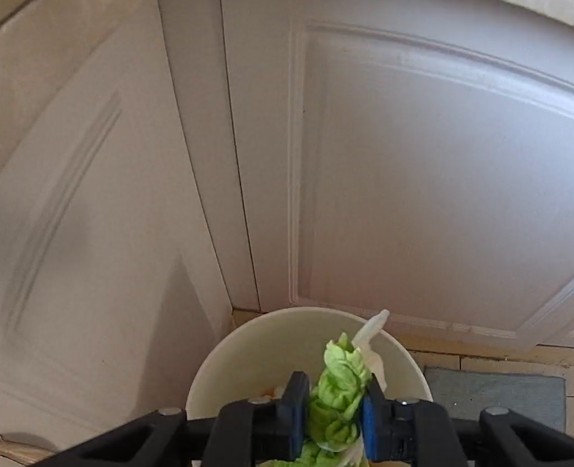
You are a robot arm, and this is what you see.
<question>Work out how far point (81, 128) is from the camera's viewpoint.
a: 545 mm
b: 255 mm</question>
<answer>b</answer>
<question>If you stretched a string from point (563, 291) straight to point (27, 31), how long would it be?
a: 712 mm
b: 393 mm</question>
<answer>a</answer>
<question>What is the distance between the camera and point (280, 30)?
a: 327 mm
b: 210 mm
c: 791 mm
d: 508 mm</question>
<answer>a</answer>
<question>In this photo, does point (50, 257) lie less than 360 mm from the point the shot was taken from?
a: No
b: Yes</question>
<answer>b</answer>
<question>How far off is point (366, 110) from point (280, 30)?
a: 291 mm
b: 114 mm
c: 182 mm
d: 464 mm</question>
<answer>b</answer>
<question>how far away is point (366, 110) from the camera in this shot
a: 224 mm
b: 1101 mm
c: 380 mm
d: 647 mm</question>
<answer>c</answer>
